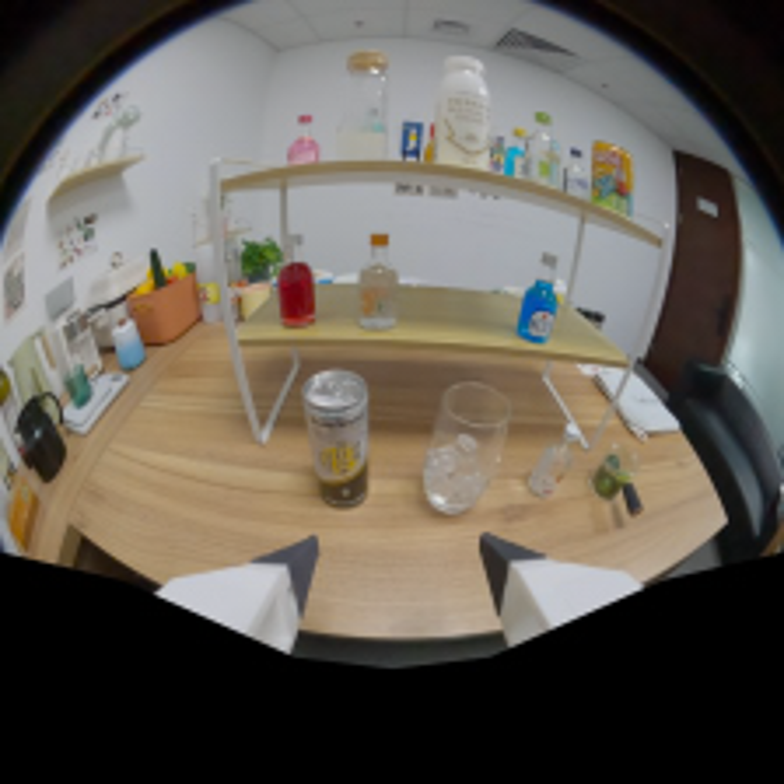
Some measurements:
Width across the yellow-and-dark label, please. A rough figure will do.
5 cm.
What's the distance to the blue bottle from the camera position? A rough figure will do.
29 cm.
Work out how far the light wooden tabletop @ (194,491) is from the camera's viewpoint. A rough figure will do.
31 cm.
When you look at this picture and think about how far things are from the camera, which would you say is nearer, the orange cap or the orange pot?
The orange cap.
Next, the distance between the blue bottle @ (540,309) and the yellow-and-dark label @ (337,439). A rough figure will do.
24 cm.
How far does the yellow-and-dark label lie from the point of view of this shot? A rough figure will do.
25 cm.
